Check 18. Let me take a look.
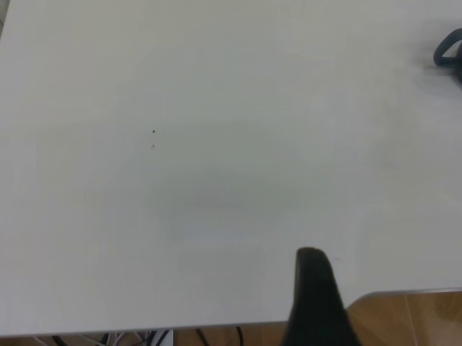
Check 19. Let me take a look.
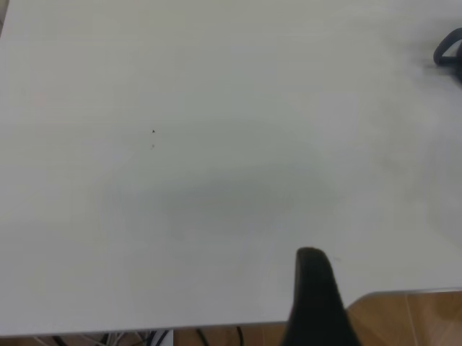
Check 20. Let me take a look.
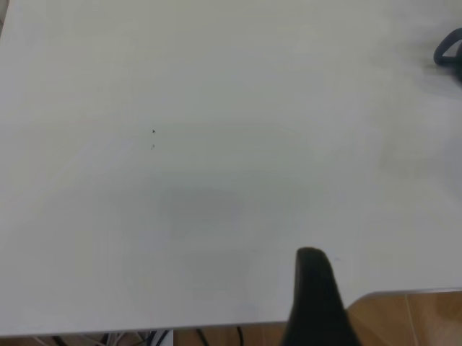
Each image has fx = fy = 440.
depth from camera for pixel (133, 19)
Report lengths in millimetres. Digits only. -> 646
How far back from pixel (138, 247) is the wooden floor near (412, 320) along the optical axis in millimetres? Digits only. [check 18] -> 756
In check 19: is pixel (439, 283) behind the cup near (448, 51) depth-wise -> Nope
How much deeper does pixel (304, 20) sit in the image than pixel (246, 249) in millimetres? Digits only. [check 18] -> 148
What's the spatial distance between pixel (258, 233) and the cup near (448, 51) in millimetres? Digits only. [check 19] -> 367
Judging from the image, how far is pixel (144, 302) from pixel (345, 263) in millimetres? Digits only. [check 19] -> 220
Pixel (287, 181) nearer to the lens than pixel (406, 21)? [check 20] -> Yep
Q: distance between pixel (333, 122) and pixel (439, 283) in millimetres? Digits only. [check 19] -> 224
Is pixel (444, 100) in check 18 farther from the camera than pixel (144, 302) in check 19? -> Yep
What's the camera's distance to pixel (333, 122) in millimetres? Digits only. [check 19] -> 564
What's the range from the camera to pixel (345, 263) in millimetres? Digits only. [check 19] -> 484
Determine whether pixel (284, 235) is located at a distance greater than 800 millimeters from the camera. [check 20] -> Nope
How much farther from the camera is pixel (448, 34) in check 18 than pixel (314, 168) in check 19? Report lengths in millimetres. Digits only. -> 89
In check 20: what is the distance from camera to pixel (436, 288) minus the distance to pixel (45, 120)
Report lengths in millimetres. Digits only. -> -99
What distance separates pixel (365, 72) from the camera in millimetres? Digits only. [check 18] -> 598
